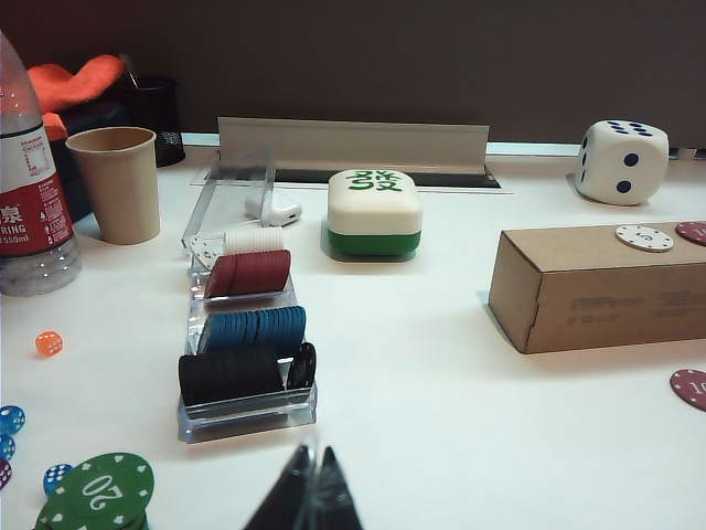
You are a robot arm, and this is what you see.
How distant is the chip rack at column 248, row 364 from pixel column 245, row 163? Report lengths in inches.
16.9 inches
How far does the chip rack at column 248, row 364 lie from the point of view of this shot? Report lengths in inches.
10.9 inches
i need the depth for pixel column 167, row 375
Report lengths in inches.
12.6 inches
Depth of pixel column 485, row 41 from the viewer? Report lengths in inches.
25.5 inches
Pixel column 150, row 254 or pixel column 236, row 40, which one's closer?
pixel column 150, row 254
